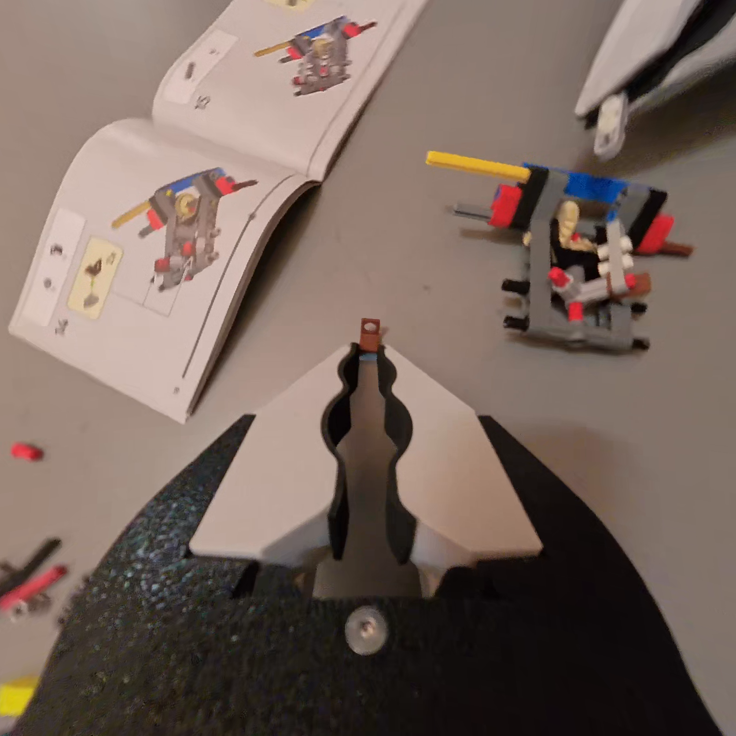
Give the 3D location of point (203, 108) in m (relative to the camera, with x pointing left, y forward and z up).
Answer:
(0.085, 0.191, 0.133)

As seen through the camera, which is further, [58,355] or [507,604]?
[58,355]

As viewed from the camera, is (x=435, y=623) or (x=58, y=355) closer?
(x=435, y=623)

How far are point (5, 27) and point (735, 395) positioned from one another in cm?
43.6

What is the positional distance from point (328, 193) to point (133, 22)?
17.4 cm

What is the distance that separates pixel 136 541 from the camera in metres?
0.064

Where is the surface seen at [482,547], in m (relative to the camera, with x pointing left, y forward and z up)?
(-0.021, 0.063, -0.033)

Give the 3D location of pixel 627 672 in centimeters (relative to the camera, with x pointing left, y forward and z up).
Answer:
(-3.6, 4.7, -4.2)

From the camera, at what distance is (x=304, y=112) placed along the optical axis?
18.8cm

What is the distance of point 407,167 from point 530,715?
0.648ft

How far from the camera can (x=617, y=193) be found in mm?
146

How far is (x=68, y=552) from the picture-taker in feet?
0.464

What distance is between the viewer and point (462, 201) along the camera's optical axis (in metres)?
0.172

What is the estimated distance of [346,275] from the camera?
16.7 cm

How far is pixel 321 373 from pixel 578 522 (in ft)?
0.257

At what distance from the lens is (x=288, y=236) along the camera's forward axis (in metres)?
0.175

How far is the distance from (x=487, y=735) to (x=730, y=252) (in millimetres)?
205

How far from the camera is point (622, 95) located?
5.09 inches

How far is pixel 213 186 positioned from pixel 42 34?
0.187 metres

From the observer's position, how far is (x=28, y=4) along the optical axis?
0.767 feet
